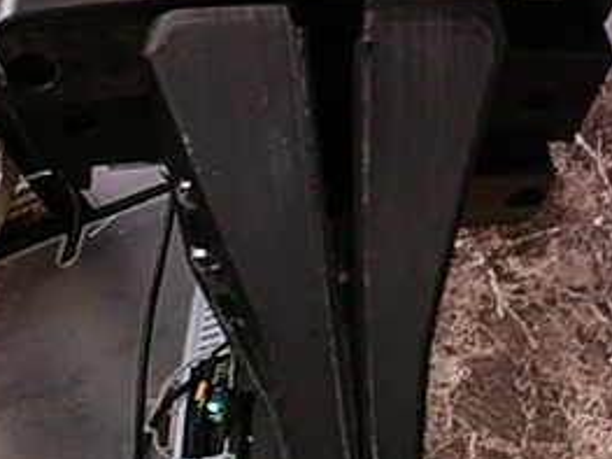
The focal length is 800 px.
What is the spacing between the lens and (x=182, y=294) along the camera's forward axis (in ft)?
2.181

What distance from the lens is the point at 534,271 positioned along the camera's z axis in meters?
0.529

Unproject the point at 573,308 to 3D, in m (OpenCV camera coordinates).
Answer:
(0.172, 0.050, 0.491)

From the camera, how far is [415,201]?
99mm

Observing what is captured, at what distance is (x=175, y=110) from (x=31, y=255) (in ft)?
2.570

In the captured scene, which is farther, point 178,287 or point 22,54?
point 178,287

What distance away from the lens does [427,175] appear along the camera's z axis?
10.0 centimetres

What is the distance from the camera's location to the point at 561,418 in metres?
0.435

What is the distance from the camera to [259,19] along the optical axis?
0.102m

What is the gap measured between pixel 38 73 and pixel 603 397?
0.403 meters

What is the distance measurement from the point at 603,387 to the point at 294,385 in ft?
1.285

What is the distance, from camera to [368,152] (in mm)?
100

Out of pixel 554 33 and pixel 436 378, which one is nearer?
pixel 554 33

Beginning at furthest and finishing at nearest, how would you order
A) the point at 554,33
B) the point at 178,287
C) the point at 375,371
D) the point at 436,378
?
the point at 178,287
the point at 436,378
the point at 554,33
the point at 375,371

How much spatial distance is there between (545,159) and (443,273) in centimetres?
6.3

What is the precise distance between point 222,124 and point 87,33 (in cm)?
2.6

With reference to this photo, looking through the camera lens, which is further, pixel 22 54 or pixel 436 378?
pixel 436 378

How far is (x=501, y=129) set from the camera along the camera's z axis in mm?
148

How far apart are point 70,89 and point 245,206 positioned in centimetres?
3.8

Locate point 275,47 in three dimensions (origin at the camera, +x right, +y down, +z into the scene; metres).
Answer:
(-0.004, -0.023, 0.101)

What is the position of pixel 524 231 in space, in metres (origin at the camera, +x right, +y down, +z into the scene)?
(0.158, 0.001, 0.562)

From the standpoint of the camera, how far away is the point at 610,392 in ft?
1.424

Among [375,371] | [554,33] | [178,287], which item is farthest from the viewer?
[178,287]
